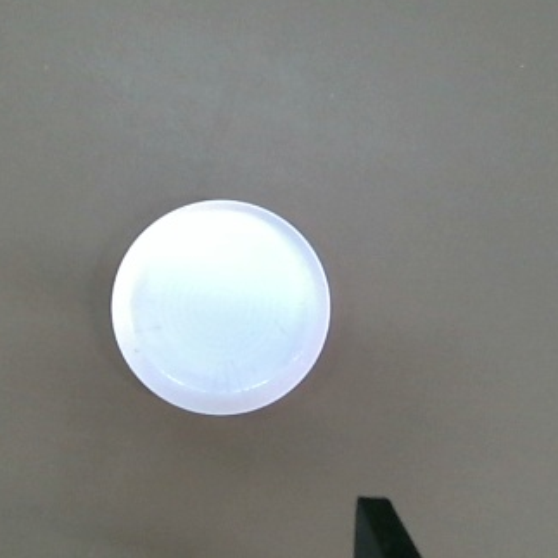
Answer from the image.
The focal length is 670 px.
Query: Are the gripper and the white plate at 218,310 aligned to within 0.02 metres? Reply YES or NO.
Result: NO
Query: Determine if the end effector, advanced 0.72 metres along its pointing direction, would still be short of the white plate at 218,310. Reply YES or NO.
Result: NO
